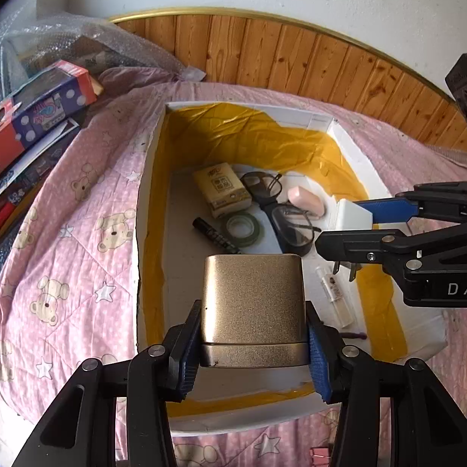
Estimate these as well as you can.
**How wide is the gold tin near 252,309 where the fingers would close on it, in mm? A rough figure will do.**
The gold tin near 252,309: about 44mm.

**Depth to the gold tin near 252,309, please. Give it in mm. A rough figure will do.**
94mm, roughly.

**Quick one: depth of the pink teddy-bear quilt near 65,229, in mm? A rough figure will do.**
Roughly 248mm.

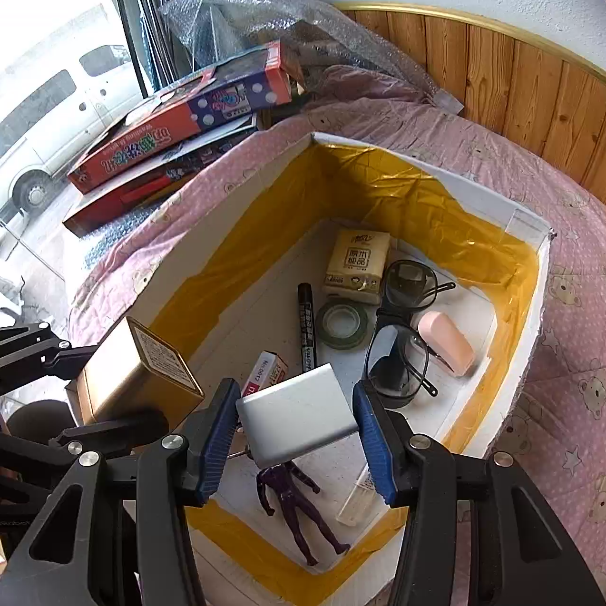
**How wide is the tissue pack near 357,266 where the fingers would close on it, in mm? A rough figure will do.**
The tissue pack near 357,266: about 53mm.

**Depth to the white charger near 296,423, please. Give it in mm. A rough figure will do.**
104mm, roughly.

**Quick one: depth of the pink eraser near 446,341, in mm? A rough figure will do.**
Roughly 206mm.

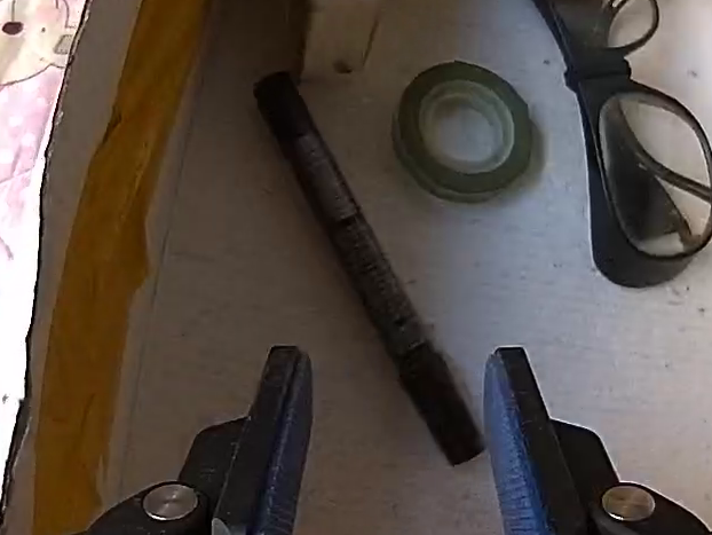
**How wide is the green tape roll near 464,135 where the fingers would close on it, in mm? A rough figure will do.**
The green tape roll near 464,135: about 50mm.

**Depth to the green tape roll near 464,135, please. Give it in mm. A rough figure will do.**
236mm, roughly.

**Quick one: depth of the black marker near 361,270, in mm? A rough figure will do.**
Roughly 213mm.

